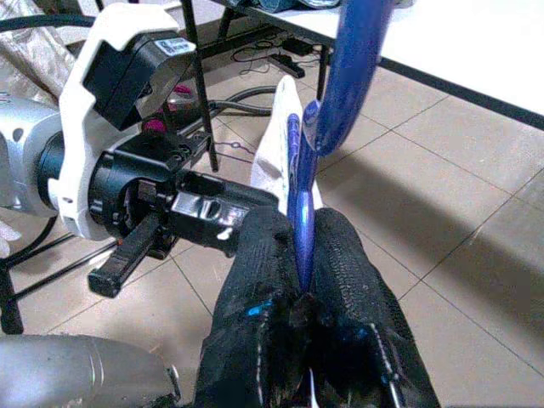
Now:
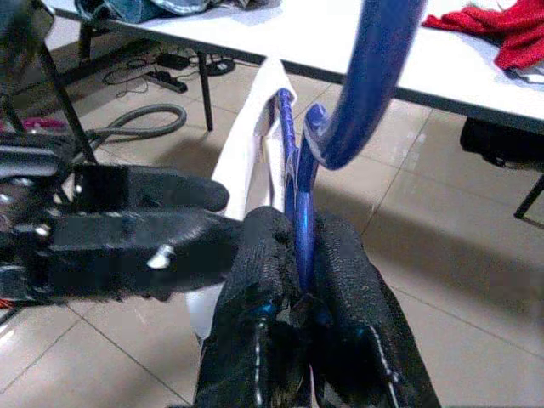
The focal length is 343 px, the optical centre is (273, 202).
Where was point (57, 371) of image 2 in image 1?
[147, 296]
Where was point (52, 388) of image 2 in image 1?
[141, 307]
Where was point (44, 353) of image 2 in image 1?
[141, 278]
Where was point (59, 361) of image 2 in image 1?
[149, 289]
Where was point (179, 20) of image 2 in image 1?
[311, 13]
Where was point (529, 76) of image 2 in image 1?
out of view
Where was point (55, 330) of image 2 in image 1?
[152, 263]
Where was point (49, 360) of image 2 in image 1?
[143, 286]
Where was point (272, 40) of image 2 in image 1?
[394, 42]
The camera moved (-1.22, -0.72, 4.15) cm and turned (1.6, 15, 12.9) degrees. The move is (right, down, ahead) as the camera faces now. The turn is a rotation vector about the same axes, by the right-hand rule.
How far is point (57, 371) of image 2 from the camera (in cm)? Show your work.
In image 1: (147, 296)
Lens distortion: small
Without the rotation = (147, 296) rotated by (-1.6, -15, -12.9) degrees = (61, 361)
Shift in y = 361 - 371 = -10 px
Pixels from centre = 361 - 202 = 159 px
Depth = (focal length * move down - pixels from centre * move ahead) / shift = (343 * (-0.72) - 159 * 4.15) / (-10) = (-246.96 - 659.85) / (-10) = -906.81 / (-10) = 90.7 cm
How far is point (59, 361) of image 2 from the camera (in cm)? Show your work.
In image 1: (149, 289)
Lens distortion: small
Without the rotation = (149, 289) rotated by (-1.6, -15, -12.9) degrees = (62, 352)
Shift in y = 352 - 361 = -9 px, too small to triangulate
Estimated depth ~ 93.1 cm
